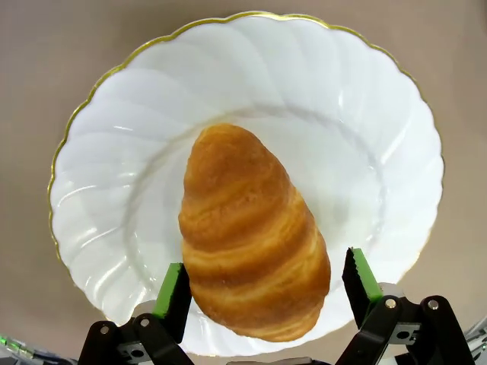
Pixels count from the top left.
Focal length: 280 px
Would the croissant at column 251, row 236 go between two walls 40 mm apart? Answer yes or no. No.
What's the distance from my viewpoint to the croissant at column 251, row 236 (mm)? Approximately 103 mm.
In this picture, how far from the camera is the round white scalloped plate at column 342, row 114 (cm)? The camera is 11.2 cm from the round white scalloped plate at column 342, row 114.
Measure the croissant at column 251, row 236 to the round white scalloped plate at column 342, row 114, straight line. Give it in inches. approx 2.6 in
